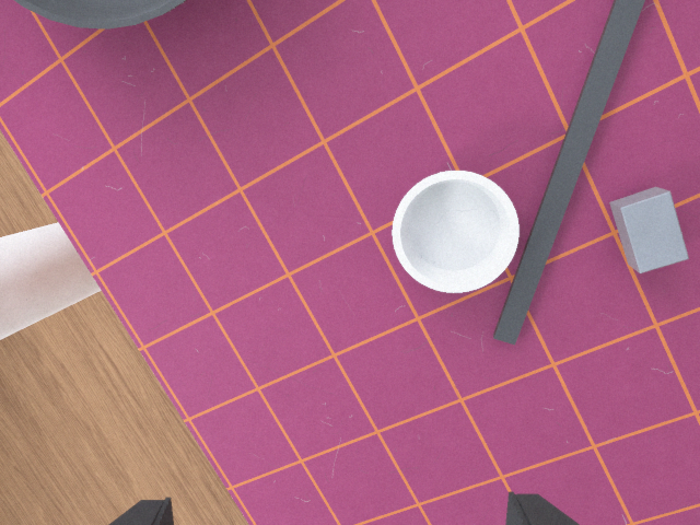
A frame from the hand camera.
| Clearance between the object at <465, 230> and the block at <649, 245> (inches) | 2 |
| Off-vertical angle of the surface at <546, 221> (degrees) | 90 |
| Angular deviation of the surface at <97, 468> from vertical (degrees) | 90 |
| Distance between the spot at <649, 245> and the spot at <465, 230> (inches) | 3 |
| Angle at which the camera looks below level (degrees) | 72 |
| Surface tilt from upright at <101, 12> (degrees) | 31 |
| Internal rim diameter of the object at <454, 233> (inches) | 2 |
